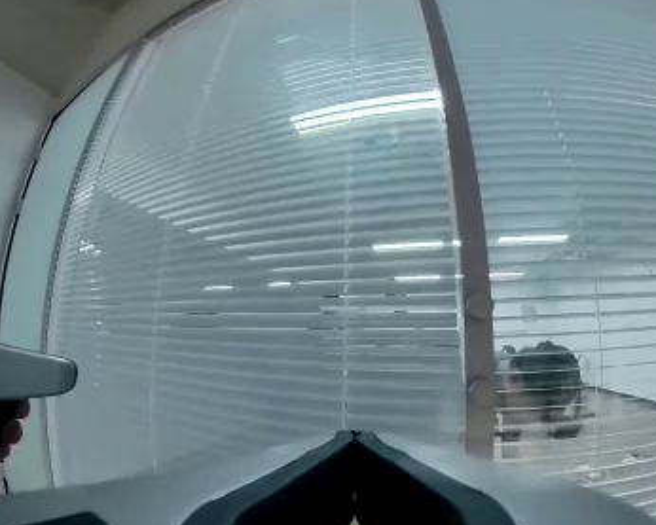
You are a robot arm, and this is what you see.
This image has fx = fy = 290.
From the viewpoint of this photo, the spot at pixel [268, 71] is 580 mm away.
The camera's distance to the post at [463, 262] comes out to 329 mm.
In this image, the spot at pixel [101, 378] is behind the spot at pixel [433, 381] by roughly 216 mm.
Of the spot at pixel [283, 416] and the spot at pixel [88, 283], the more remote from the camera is the spot at pixel [88, 283].
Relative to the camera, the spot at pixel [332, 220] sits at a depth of 420 mm.
